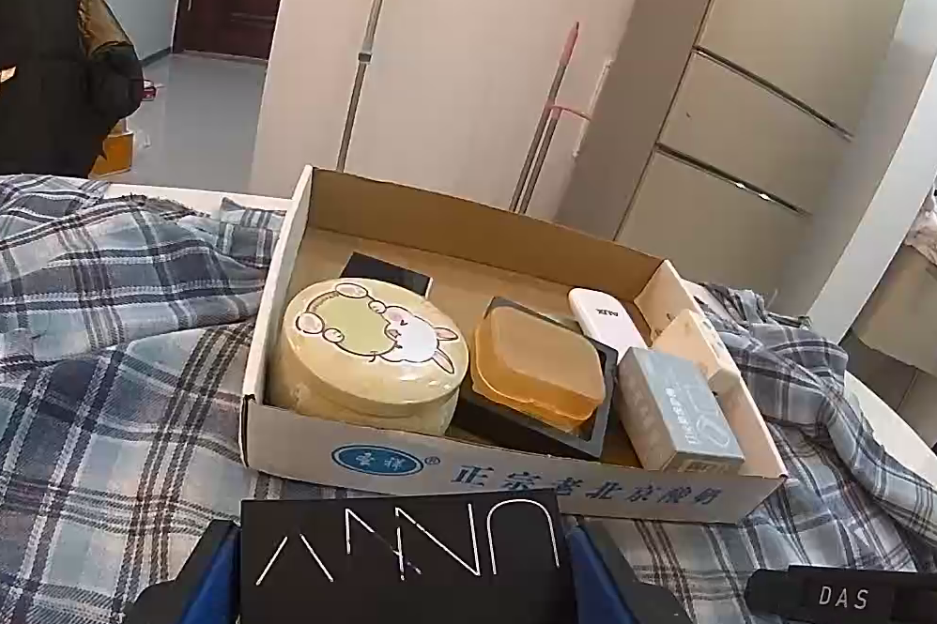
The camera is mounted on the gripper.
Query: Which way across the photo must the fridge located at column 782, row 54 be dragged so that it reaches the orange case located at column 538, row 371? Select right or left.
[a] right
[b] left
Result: b
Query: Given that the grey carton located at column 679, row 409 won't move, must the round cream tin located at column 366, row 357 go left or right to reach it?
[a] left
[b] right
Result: b
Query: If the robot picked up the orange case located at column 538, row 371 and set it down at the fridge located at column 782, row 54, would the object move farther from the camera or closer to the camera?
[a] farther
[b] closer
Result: a
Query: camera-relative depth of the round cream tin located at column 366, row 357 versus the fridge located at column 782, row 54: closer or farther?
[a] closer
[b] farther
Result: a
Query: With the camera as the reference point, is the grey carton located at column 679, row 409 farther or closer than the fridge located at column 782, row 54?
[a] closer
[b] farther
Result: a
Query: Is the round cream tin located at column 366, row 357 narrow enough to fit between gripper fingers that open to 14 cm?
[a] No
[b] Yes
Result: b
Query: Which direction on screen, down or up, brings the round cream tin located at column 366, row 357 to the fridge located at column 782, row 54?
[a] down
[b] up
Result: b
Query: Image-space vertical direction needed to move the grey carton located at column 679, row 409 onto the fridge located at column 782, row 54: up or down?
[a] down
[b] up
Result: b
